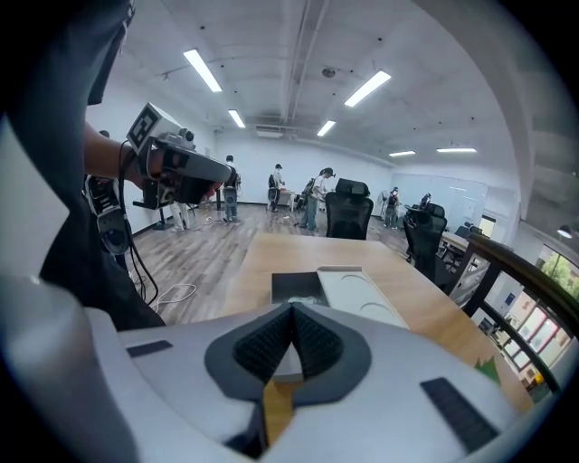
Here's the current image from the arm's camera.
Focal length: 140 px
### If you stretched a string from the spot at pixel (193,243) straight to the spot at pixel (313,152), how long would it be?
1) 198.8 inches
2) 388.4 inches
1

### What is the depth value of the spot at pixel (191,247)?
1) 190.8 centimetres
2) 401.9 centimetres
1

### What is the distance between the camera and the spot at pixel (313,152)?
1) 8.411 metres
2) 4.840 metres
2

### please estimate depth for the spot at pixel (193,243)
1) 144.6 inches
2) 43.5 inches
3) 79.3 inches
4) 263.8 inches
3

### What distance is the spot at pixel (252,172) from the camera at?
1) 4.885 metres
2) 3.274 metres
1

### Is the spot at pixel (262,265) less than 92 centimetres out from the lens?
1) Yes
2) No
1

